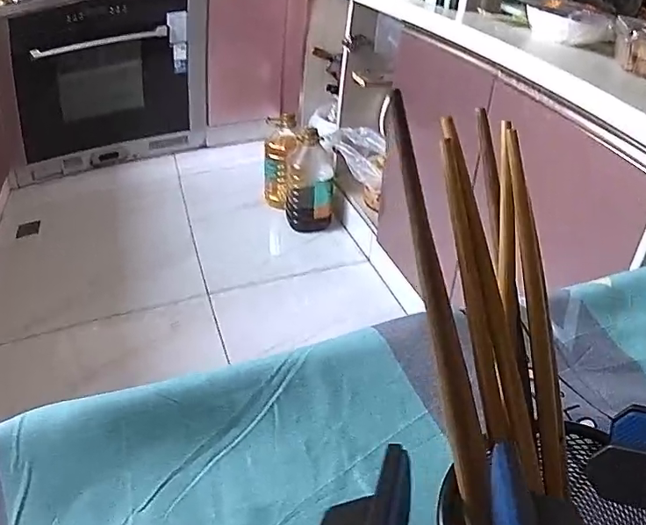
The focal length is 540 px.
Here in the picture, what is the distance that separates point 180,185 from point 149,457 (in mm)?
1823

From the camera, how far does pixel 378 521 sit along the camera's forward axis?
0.092m

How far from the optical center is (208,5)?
1.879m

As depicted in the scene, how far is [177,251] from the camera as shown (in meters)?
1.646

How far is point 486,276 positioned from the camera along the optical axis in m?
0.149

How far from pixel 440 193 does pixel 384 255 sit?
40.4 cm

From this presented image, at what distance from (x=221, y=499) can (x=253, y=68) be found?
81.83 inches

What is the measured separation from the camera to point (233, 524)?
236 millimetres

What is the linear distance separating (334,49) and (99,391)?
1.199m

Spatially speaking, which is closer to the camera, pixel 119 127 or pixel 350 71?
pixel 350 71

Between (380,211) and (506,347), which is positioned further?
(380,211)

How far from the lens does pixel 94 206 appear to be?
1.869m

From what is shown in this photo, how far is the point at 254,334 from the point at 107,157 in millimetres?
1207

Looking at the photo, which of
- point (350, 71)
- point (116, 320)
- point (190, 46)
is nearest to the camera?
point (116, 320)

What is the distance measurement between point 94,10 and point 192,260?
1.054 m

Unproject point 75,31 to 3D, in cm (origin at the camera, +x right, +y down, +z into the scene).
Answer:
(-97.0, -86.7, 175.0)

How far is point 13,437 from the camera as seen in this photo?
255 millimetres

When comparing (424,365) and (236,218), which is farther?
(236,218)

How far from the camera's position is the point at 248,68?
6.859 ft

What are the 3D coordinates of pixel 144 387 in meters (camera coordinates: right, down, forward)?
(-0.105, 0.068, 0.294)

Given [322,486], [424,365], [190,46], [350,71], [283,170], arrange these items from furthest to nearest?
[190,46] > [283,170] > [350,71] > [424,365] > [322,486]

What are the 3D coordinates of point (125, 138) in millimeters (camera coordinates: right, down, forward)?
(-825, -513, 2087)

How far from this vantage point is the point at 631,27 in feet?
2.457
